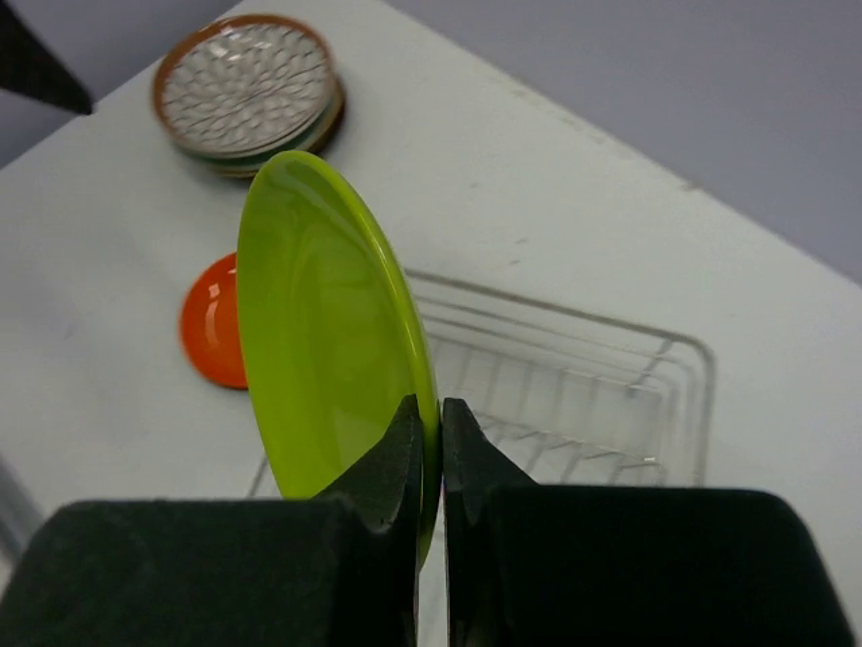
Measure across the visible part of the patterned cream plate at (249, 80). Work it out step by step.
Physical size: about 20.1 cm
Opposite edges: (163, 125), (325, 44)
Size in pixels = sqrt((325 - 163)^2 + (125 - 44)^2) = 181 px
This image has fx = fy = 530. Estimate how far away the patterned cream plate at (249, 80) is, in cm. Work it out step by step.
Distance from the camera = focal length * physical size / size in pixels = 530 * 20.1 / 181 = 58.9 cm
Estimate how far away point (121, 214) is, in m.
0.611
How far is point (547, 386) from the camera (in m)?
0.505
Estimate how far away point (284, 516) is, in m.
0.034
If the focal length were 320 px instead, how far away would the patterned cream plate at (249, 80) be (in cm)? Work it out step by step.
Distance from the camera = focal length * physical size / size in pixels = 320 * 20.1 / 181 = 35.5 cm
